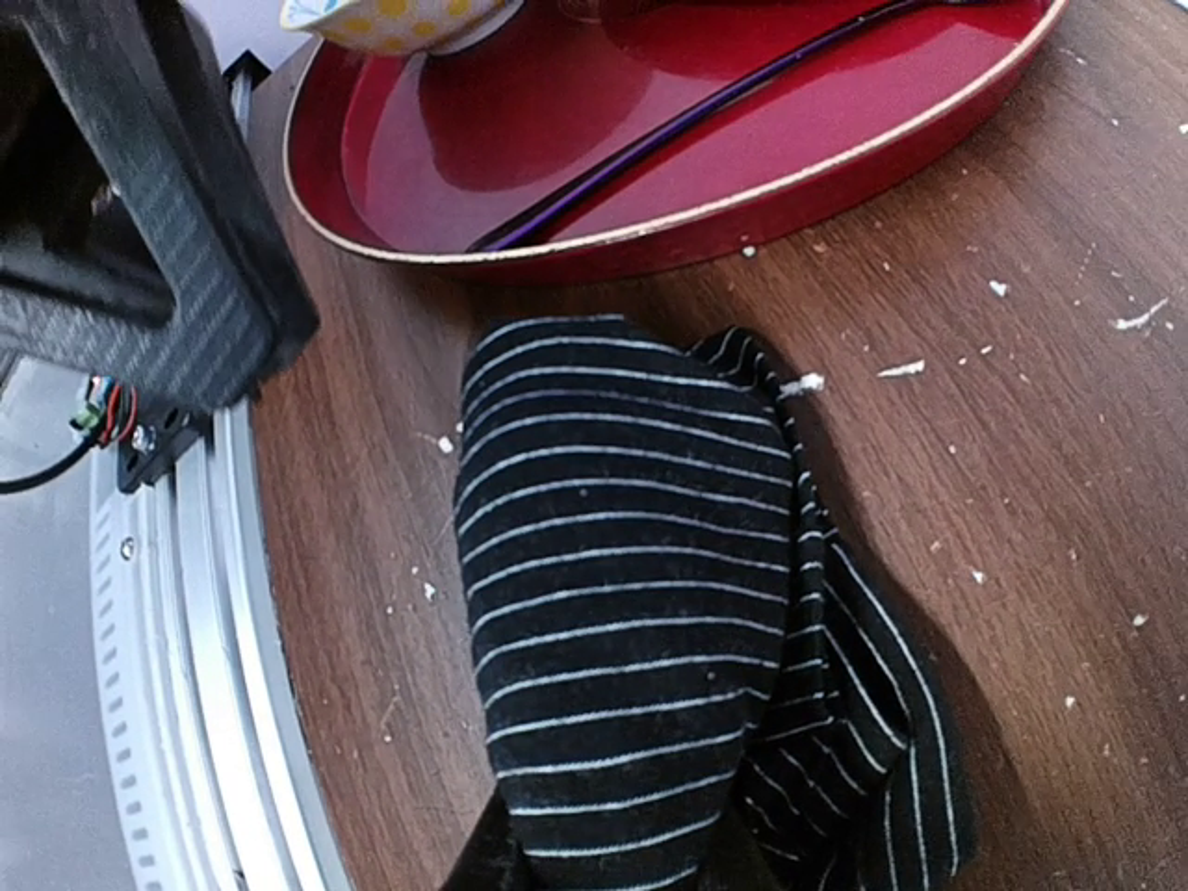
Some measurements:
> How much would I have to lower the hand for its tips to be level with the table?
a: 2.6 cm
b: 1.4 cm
a: 2.6 cm
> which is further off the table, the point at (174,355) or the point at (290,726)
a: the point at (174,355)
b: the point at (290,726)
a: the point at (174,355)
